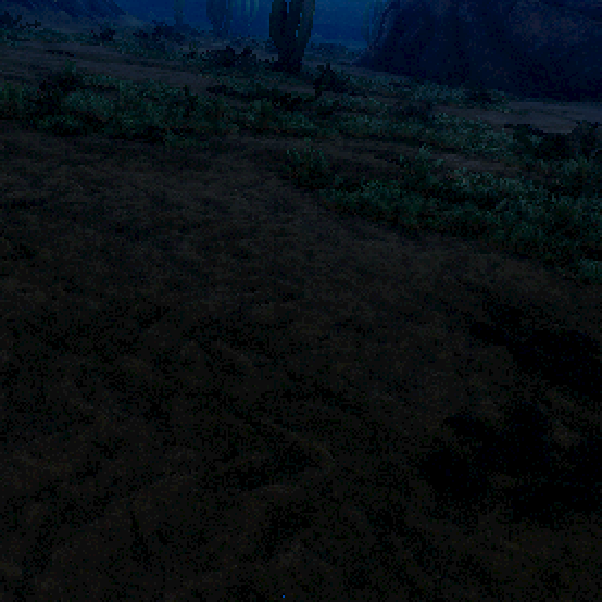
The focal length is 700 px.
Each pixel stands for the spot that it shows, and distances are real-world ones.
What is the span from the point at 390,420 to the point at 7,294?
1749 mm

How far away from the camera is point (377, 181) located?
6282 mm

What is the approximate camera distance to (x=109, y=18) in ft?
116

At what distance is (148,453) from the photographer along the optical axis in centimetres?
227

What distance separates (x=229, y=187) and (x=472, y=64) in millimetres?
19964

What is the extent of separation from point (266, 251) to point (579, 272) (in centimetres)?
201

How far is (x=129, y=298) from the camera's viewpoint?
328cm

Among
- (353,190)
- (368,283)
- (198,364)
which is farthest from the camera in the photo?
(353,190)

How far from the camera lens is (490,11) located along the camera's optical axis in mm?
22749

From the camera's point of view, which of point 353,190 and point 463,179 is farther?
point 463,179

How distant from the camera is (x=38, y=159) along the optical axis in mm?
5492

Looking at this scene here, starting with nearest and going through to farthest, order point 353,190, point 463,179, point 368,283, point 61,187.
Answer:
point 368,283 < point 61,187 < point 353,190 < point 463,179

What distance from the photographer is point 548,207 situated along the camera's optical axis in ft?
21.0

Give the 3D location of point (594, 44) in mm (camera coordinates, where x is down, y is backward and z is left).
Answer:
(-7778, -21249, -8755)

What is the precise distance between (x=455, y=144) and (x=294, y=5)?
8586 millimetres

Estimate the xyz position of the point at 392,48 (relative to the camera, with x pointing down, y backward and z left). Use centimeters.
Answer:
(-943, -2546, -341)

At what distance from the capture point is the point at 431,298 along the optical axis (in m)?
4.04

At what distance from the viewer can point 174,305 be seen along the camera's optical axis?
334 cm

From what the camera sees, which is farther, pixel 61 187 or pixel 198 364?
pixel 61 187

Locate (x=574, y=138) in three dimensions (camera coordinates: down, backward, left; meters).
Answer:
(-2.24, -9.66, -3.64)

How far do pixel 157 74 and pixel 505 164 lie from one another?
701cm

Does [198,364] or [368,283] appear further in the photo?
[368,283]

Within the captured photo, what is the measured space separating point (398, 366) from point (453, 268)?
1.67 metres
